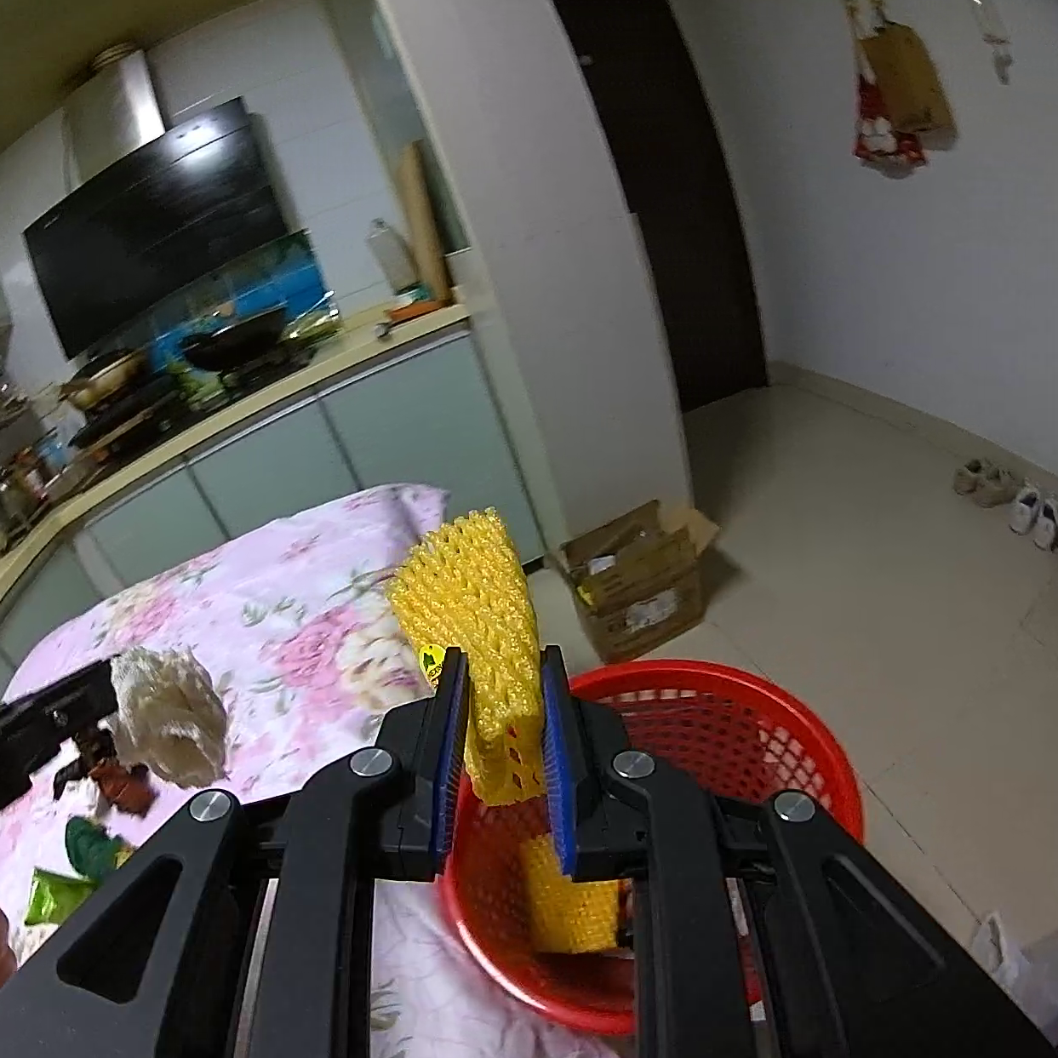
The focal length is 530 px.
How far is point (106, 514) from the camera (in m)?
1.044
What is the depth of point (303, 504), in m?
1.199
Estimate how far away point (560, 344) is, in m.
0.936
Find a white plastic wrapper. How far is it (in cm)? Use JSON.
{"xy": [168, 725], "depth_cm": 14.3}
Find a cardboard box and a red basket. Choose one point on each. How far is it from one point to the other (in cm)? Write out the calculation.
Cardboard box: at (632, 575), depth ≈ 103.8 cm
Red basket: at (717, 722), depth ≈ 27.7 cm
Difference in the image plane ≈ 14.1 cm
Depth difference = 103.8 − 27.7 = 76.1 cm
Straight-line distance = √(difference in the image plane² + depth difference²) = √(14.1² + 76.1²) = 77.4 cm
